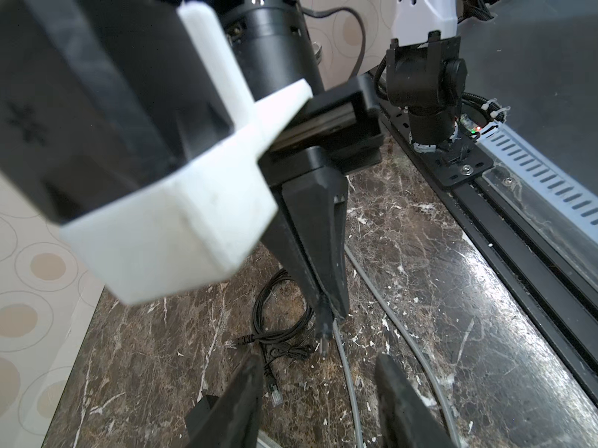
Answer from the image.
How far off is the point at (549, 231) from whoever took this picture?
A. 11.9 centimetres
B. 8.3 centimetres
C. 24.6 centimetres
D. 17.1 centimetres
C.
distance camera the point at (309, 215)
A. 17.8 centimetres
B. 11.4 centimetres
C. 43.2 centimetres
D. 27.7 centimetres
B.
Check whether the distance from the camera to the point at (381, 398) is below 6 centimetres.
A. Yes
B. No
B.
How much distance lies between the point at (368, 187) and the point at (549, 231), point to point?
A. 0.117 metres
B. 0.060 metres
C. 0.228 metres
C.
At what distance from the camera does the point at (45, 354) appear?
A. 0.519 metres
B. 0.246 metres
A.
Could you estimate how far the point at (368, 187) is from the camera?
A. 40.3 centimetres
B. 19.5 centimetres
A.
